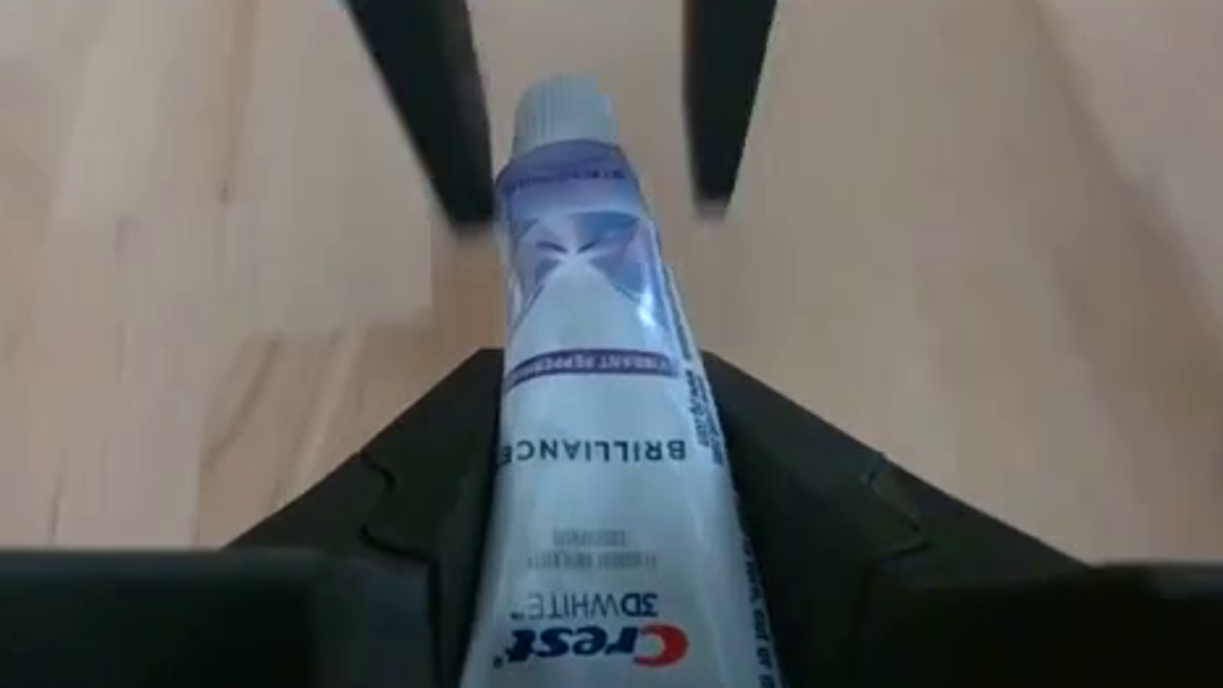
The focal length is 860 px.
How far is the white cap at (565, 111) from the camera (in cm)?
11.9
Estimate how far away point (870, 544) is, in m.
0.06
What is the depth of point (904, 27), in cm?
19.2
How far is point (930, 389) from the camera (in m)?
0.15
